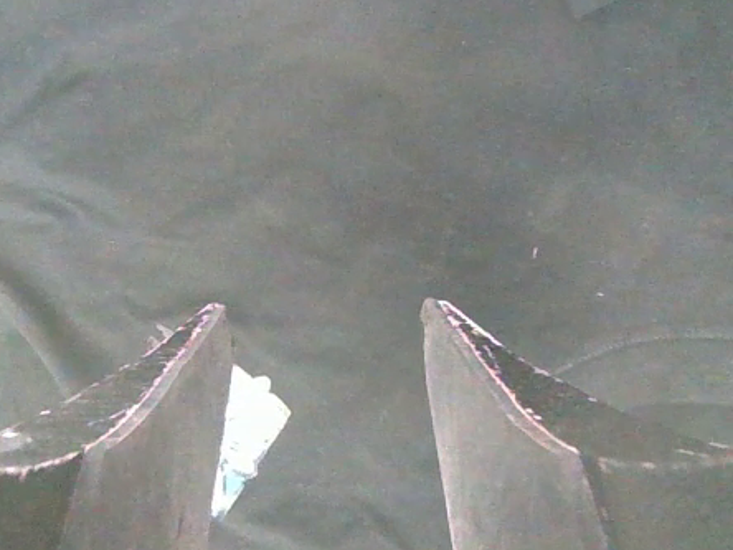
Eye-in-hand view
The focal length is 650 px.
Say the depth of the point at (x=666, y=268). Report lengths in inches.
9.8
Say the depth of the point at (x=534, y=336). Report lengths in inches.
10.6
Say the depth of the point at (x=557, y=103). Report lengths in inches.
9.9
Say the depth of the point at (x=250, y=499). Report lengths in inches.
12.9
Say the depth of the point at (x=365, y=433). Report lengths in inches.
11.9
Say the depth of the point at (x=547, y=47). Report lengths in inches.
9.8
